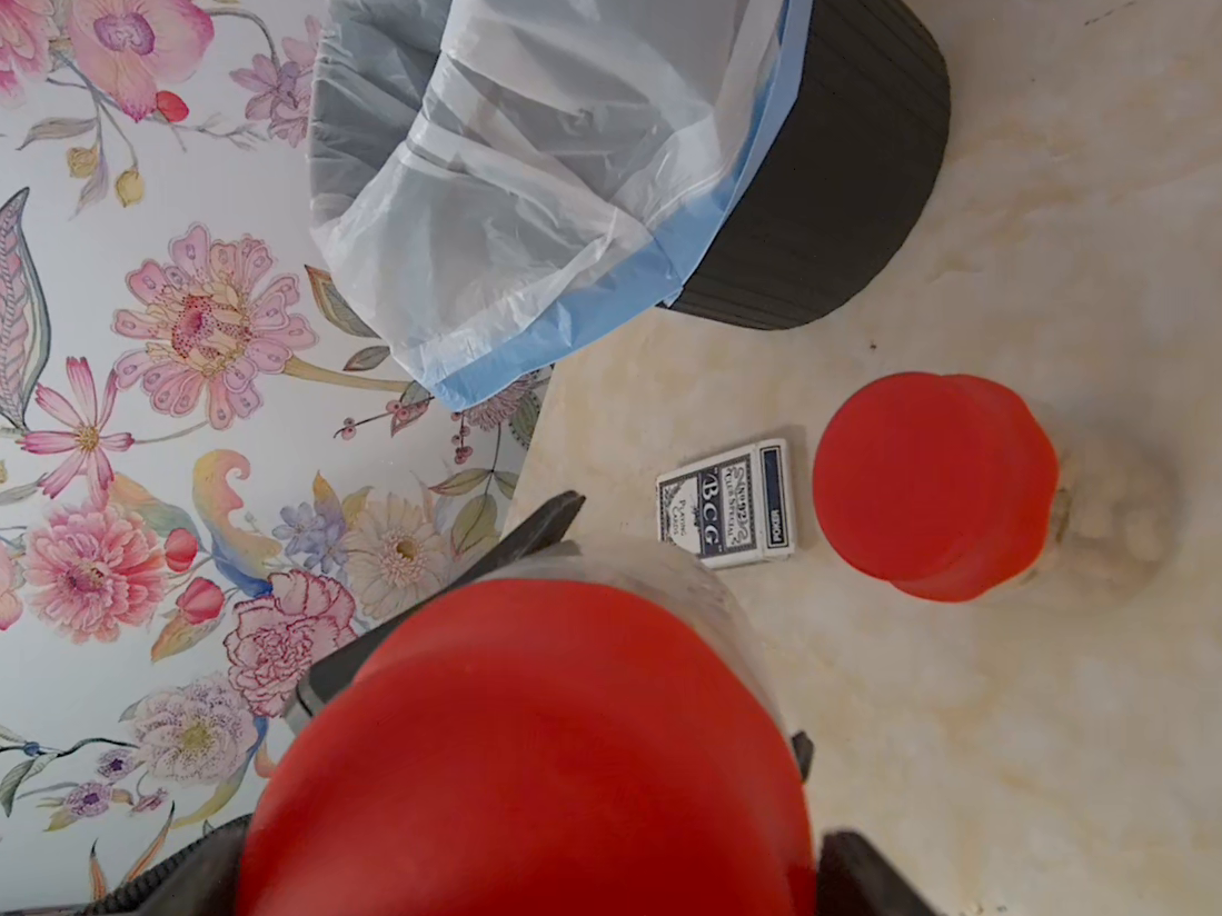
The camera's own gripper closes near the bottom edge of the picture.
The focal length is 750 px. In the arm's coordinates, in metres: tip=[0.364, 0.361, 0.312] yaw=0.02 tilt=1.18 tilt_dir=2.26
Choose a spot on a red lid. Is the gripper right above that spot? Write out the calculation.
Red lid: pixel (519, 864)
Going straight down, the gripper lands at: (538, 889)
Gap right in the image ≈ 0.018 m (measured parallel to the ground, though from here the point appears left of the landing spot)
Gap up in the image ≈ 0.005 m
Image right, in the arm's axes = (cos(yaw), sin(yaw)) = (cos(0.02), sin(0.02)) = (1.000, 0.020)
Image up, in the arm's axes = (-sin(yaw), cos(yaw)) = (-0.020, 1.000)
Move = gap right × image right + gap up × image up = 0.018 × (1.000, 0.020) + 0.005 × (-0.020, 1.000) = (0.018, 0.005) m
New position = tip + move = (0.364, 0.361) + (0.018, 0.005) = (0.382, 0.366) m
Distance to move = √(0.018² + 0.005²) = 0.019 m
Lined up (within 0.02 m)? 0.019 < 0.02, so yes
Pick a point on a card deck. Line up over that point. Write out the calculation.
Card deck: pixel (728, 513)
Going straight down, the gripper lands at: (538, 889)
Gap right in the image ≈ -0.213 m (measured parallel to the ground, though from here the point appears right of the landing spot)
Gap up in the image ≈ 0.145 m
Image right, in the arm's axes = (cos(yaw), sin(yaw)) = (cos(0.02), sin(0.02)) = (1.000, 0.020)
Image up, in the arm's axes = (-sin(yaw), cos(yaw)) = (-0.020, 1.000)
Move = gap right × image right + gap up × image up = -0.213 × (1.000, 0.020) + 0.145 × (-0.020, 1.000) = (-0.216, 0.141) m
New position = tip + move = (0.364, 0.361) + (-0.216, 0.141) = (0.148, 0.502) m
Distance to move = √((-0.216)² + 0.141²) = 0.258 m
Lined up to begin with (within 0.02 m)? 0.258 ≥ 0.02, so no
